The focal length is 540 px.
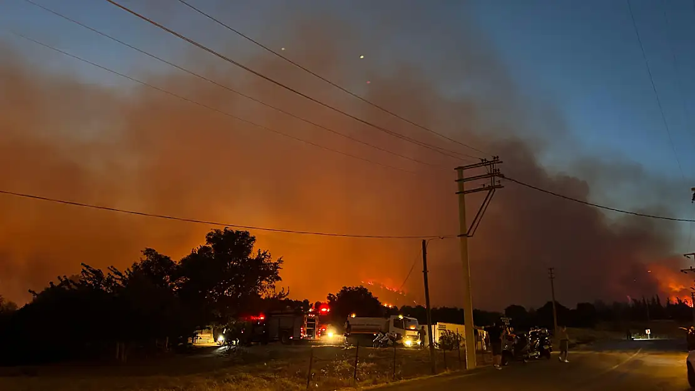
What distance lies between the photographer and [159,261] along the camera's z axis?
6084 centimetres

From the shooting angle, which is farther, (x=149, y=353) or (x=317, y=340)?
(x=317, y=340)

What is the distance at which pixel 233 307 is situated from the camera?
216ft

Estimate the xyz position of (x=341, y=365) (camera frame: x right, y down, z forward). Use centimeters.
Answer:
(-27, 774, 2448)

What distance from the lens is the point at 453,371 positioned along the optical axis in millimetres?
25516

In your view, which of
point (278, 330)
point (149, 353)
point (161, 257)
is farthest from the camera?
point (161, 257)

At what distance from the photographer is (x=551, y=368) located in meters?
26.0

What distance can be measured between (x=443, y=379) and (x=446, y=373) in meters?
3.07

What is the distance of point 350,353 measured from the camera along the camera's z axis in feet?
107

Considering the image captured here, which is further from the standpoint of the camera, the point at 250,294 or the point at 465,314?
the point at 250,294

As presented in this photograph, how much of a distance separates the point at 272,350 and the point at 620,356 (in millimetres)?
23329

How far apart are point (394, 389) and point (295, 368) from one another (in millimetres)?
6813

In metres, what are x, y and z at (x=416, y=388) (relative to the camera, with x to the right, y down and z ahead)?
(2.34, 6.52, 18.22)

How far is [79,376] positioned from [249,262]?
4693 centimetres

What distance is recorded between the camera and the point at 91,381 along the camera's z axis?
2009cm

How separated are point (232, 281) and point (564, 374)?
164 ft

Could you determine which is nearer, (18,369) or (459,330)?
(18,369)

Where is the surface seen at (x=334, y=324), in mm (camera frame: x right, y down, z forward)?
(-1541, 14763, 61688)

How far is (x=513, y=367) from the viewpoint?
26.4m

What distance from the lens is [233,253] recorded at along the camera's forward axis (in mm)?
69562

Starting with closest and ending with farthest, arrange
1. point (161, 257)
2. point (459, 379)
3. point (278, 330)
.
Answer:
point (459, 379), point (278, 330), point (161, 257)

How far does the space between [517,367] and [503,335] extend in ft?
7.80

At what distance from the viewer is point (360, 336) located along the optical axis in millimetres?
48906
